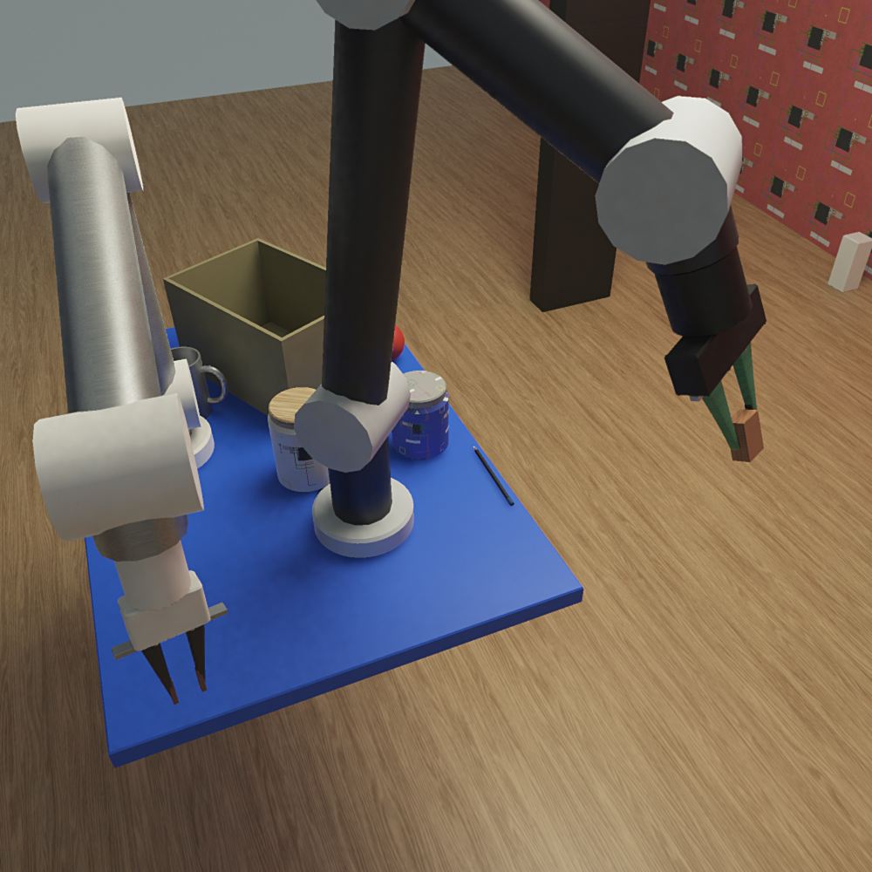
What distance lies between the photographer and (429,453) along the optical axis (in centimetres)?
122.1

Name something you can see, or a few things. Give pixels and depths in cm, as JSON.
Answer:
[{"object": "pencil", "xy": [494, 478], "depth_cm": 118.9}]

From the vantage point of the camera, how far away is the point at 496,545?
109.3 centimetres

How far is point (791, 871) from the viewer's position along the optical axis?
4.767ft

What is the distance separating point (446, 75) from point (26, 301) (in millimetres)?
3456

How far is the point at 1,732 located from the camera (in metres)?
1.686

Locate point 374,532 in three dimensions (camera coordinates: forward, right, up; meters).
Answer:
(1.066, -0.081, -0.126)

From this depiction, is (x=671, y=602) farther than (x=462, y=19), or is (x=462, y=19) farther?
(x=671, y=602)

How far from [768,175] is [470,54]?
3.386 meters

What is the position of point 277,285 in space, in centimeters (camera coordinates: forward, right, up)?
(147.6, -28.8, 27.3)

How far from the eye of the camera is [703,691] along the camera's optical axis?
1.744 meters

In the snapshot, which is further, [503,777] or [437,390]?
[503,777]

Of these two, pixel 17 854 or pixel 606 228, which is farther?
pixel 17 854

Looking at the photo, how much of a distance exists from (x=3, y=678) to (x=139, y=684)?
1085mm

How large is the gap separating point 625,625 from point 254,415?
3.399ft

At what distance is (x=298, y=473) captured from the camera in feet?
3.775

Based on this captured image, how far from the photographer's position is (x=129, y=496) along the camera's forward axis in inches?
25.25

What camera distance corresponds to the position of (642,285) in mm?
3155
